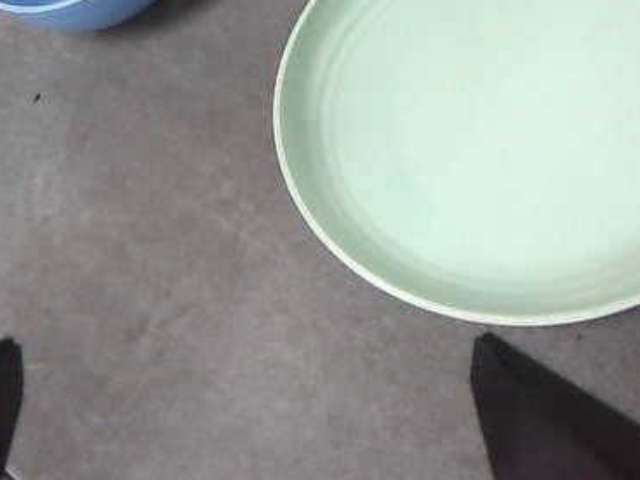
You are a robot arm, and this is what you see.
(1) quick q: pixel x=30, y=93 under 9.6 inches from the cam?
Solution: No
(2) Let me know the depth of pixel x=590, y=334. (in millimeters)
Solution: Approx. 311 millimeters
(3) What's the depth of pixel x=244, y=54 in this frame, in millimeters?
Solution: Approx. 394 millimeters
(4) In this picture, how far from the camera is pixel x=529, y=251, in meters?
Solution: Approx. 0.322 meters
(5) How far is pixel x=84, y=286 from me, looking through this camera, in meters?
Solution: Approx. 0.375 meters
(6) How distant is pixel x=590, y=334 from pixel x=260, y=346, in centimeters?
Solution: Approx. 13.1 centimeters
